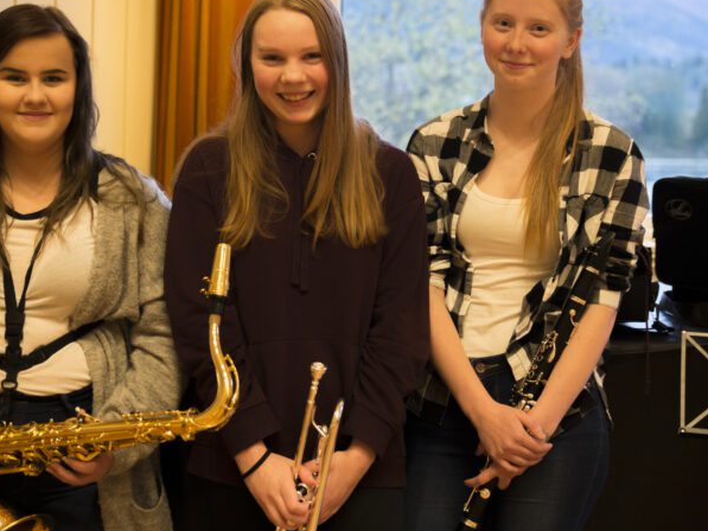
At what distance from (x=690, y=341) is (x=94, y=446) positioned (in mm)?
1175

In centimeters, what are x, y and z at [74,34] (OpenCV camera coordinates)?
(-49, -40, 185)

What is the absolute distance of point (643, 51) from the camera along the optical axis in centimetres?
424

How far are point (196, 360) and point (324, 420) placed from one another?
233 millimetres

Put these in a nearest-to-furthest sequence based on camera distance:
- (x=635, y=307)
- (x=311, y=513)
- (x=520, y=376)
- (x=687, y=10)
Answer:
(x=311, y=513)
(x=520, y=376)
(x=635, y=307)
(x=687, y=10)

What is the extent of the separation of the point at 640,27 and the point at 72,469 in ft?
10.5

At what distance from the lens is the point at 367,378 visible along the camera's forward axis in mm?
1795

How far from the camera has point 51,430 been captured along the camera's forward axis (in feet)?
5.58

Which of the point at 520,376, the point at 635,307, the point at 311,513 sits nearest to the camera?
the point at 311,513

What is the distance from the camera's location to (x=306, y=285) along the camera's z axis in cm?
178

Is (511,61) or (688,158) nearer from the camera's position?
(511,61)

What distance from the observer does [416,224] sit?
6.13 feet

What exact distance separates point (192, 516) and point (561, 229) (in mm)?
838

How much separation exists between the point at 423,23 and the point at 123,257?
2950 millimetres

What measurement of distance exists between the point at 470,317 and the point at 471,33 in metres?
2.72

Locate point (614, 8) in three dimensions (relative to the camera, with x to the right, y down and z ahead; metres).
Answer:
(1.02, -1.00, 4.24)

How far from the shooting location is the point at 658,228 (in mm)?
2777

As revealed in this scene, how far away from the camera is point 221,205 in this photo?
180 centimetres

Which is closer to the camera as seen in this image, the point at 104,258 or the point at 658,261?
the point at 104,258

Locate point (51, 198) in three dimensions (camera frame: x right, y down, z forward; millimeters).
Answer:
(-527, -117, 1846)

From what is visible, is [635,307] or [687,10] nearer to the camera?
[635,307]

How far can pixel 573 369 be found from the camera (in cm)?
193

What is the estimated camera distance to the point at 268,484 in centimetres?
173
